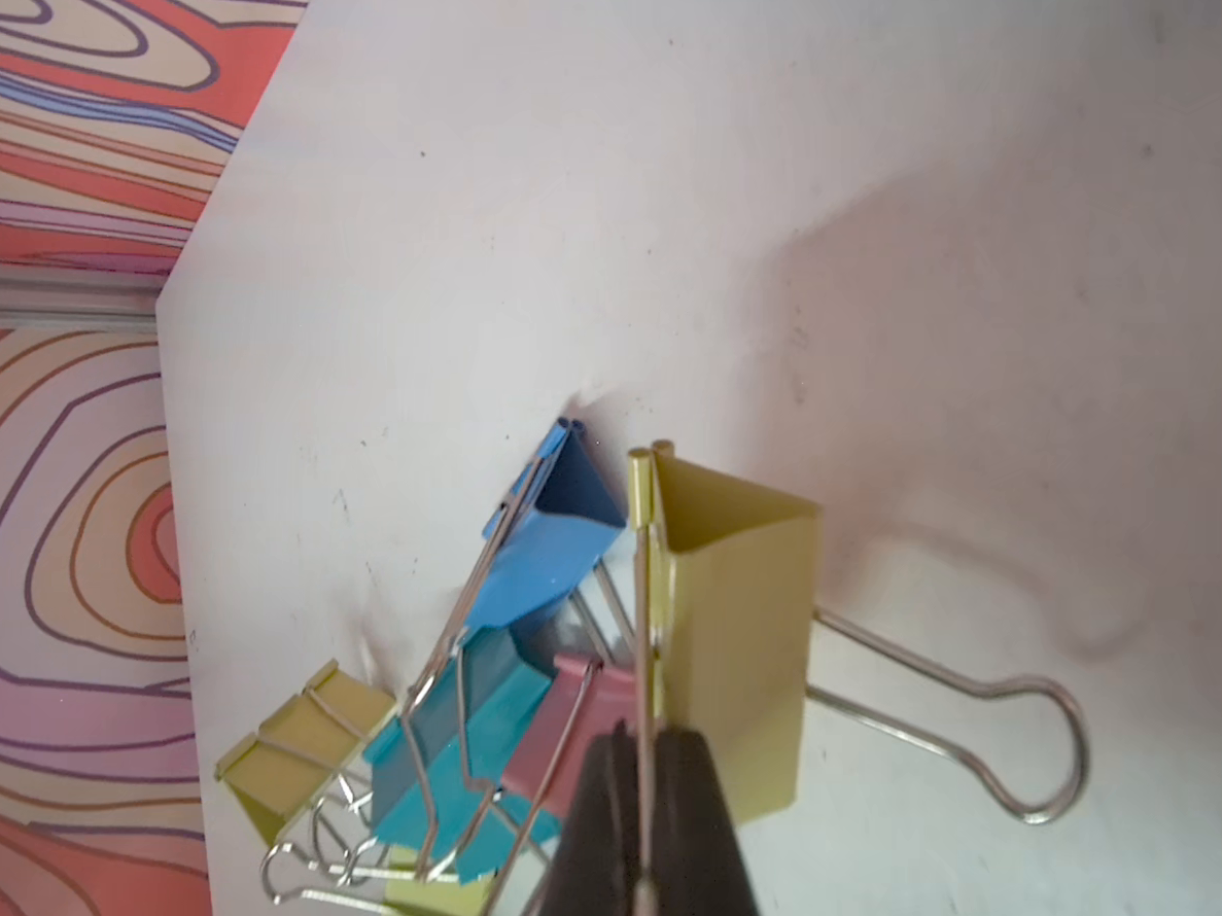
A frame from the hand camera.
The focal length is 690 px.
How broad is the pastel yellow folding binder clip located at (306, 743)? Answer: Approximately 3.2 cm.
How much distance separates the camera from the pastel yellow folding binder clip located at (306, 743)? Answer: Approximately 24.3 cm.
